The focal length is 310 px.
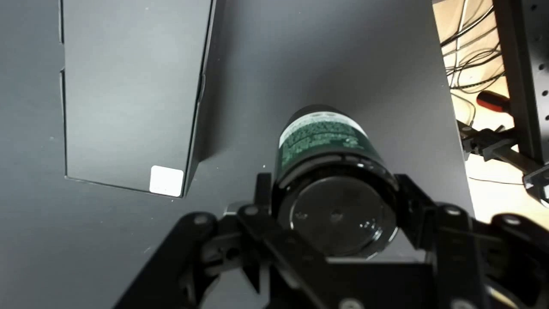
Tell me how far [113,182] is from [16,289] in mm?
298

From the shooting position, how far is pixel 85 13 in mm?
214

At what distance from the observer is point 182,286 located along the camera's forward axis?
0.280 ft

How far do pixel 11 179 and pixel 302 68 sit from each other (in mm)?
341

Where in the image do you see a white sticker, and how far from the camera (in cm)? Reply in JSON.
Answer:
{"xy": [166, 181], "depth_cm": 27.2}

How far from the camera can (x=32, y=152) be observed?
338 mm

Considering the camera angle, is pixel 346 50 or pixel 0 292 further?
pixel 0 292

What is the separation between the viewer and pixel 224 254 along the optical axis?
0.115 meters

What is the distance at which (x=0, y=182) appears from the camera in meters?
0.351

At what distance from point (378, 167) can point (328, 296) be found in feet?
0.287

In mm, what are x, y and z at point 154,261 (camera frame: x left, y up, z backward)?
(36, -31, -93)

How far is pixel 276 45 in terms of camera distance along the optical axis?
0.302 metres

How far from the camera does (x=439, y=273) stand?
0.081m

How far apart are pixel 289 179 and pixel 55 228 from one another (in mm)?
366

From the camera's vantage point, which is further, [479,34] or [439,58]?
[479,34]

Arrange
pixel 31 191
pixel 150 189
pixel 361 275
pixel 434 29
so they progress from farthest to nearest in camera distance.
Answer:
pixel 31 191, pixel 434 29, pixel 150 189, pixel 361 275

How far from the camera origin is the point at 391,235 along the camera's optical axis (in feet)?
0.503

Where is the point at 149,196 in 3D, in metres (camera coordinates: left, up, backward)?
(0.147, -0.047, -0.367)
